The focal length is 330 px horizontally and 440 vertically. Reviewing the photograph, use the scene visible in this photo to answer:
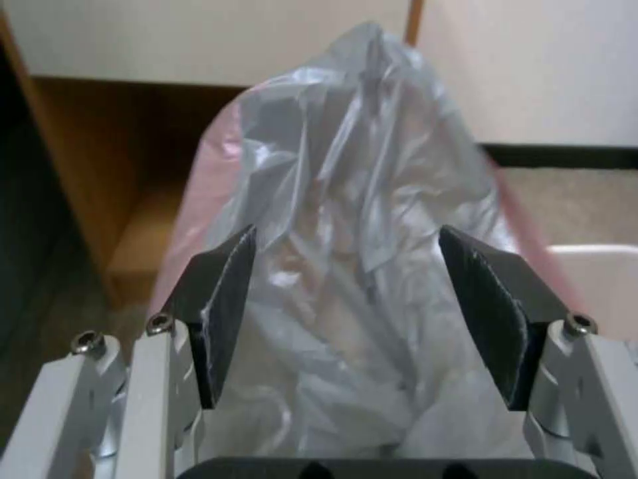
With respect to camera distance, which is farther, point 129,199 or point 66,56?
point 129,199

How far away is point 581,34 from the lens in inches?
25.54

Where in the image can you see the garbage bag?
(353, 200)

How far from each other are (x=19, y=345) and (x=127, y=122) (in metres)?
0.284

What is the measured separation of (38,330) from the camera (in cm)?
46.9

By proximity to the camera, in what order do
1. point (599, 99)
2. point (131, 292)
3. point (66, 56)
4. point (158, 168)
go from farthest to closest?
point (599, 99), point (158, 168), point (131, 292), point (66, 56)

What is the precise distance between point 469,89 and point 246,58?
565mm

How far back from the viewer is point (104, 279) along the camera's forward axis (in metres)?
0.476

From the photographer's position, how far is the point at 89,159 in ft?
1.395

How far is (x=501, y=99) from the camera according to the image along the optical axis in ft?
2.345

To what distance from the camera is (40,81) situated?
1.112 feet

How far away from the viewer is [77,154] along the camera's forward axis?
1.311 ft

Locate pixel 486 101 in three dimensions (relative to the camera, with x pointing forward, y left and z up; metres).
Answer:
(0.717, -0.370, 0.232)

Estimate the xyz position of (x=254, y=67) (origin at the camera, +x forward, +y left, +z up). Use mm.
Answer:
(319, 65, 128)

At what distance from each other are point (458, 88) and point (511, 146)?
0.645ft

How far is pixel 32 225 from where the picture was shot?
48.9 cm

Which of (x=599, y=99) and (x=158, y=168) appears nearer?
(x=158, y=168)

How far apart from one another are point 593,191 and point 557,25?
0.326 metres
